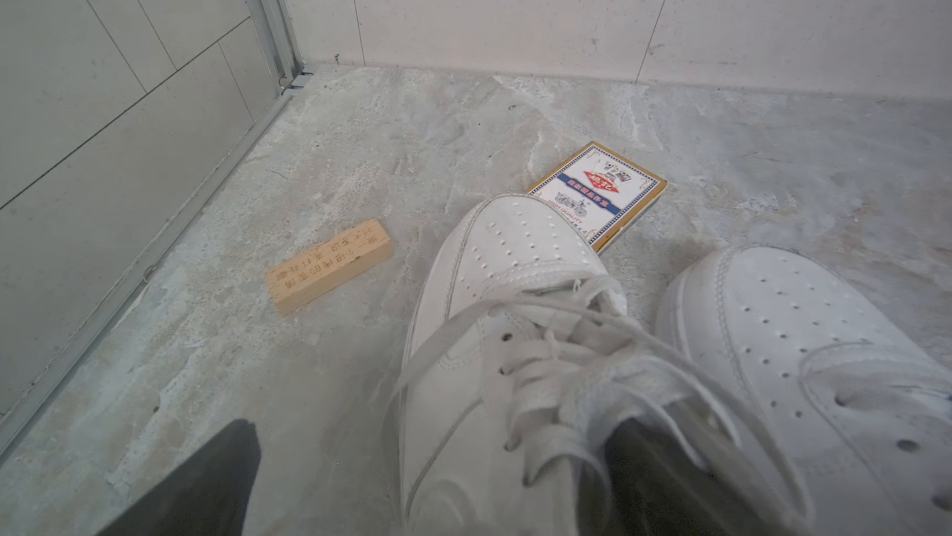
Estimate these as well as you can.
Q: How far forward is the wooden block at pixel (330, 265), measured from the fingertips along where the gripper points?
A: 12.4 cm
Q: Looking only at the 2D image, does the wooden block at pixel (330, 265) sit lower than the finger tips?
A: No
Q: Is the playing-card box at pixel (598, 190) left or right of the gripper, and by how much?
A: Right 11.3 cm
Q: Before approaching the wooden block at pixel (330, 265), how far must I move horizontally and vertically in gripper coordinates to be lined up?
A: Left 6.2 cm; down 3.4 cm
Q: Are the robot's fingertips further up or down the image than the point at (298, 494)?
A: Up
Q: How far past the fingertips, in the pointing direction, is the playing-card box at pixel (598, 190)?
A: 17.5 cm
